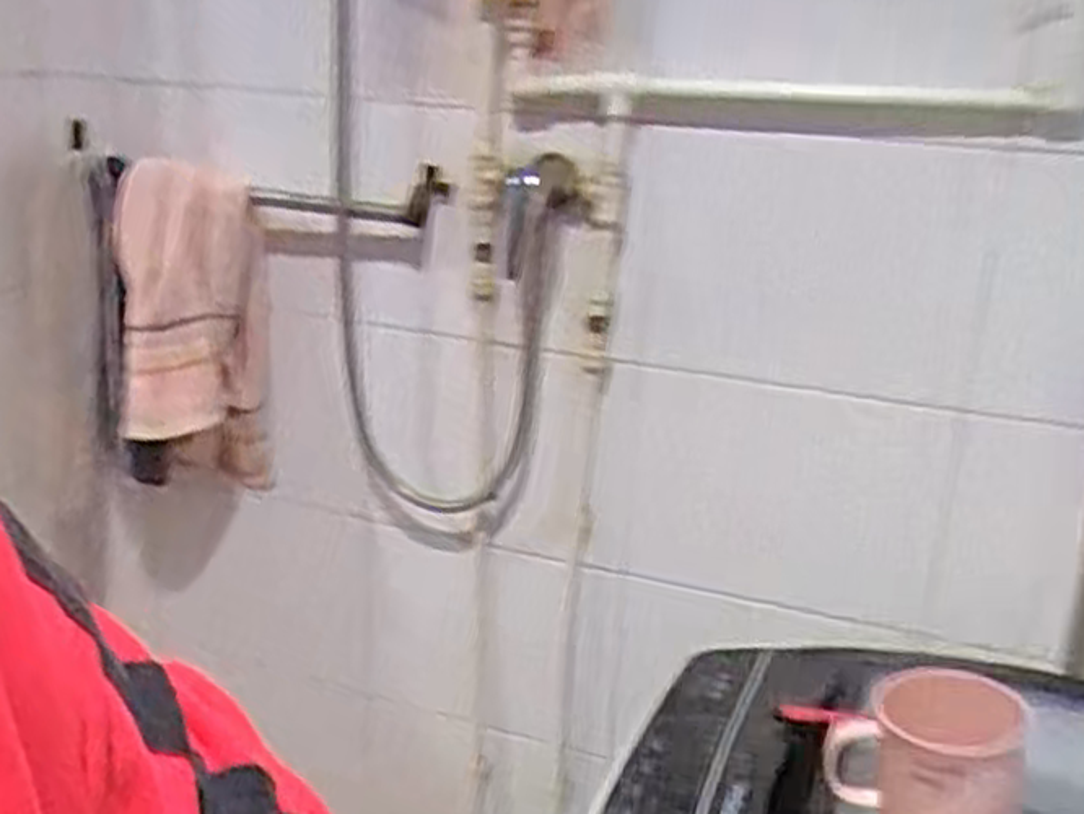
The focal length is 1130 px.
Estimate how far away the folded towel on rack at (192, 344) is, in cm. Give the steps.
Endpoints: (152, 157), (167, 482)
Physical span ≈ 36.3 cm
Apparent span = √((167 − 152)² + (482 − 157)²) = 325 px
Distance = focal length × physical span / apparent span = 1130 × 36.3 / 325 = 126.2 cm
